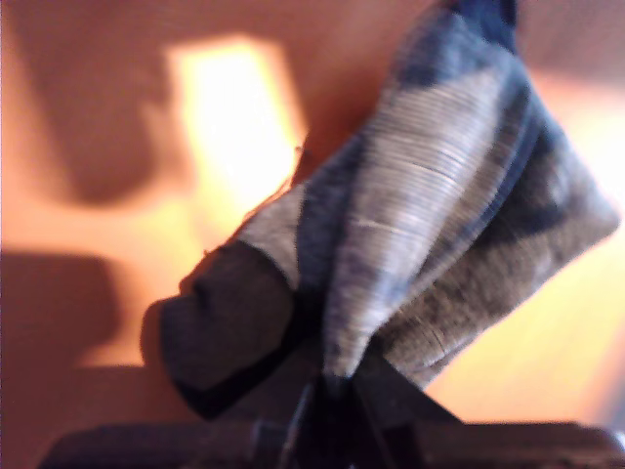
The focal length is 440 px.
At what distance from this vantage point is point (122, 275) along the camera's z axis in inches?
4.51

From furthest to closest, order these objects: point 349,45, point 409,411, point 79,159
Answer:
point 349,45 > point 79,159 > point 409,411

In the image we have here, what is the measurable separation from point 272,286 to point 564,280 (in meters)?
0.121

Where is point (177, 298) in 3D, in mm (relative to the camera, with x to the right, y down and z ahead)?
(-40, 15, 120)

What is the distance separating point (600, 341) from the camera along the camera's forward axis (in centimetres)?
18.7

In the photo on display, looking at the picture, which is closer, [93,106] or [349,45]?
[93,106]

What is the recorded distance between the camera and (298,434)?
0.079 m

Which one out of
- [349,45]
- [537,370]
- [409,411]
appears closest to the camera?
[409,411]

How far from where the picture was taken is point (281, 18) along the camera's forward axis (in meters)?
0.124

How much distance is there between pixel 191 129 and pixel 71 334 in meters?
0.061

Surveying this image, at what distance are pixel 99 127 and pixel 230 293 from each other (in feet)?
0.175

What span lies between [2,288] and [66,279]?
14 mm

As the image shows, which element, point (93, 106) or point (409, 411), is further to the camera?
point (93, 106)

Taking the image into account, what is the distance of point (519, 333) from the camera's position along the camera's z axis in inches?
6.64

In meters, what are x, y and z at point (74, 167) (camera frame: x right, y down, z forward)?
(-0.061, -0.019, 0.109)

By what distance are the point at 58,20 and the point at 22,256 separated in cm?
5.7

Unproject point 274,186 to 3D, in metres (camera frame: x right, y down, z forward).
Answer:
(-0.014, -0.017, 0.127)

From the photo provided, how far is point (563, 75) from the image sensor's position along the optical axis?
0.534ft

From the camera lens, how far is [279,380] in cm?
9.5

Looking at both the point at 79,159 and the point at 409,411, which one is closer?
the point at 409,411

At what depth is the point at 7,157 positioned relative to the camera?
0.104m

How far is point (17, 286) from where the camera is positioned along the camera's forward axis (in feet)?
0.349

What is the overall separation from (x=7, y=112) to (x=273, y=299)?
0.078 m
